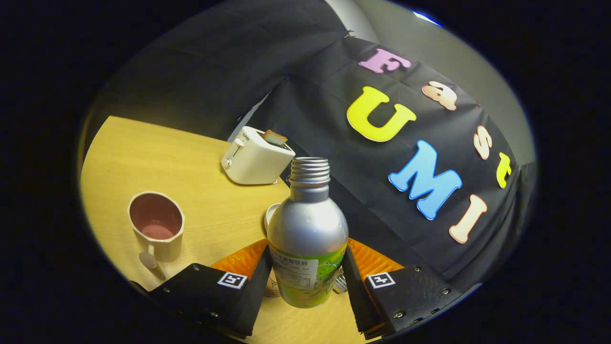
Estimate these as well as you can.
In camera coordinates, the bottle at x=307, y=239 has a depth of 9.1 cm.
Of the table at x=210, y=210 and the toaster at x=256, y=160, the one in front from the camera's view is the table.
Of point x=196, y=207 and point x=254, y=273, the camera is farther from point x=196, y=207.
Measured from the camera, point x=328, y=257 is 9.5 cm away.
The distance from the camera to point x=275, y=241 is 10.0 cm.
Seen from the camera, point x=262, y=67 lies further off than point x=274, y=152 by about 18.5 cm.
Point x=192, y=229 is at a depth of 22.4 cm.
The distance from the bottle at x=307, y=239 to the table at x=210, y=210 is 30.9 cm.
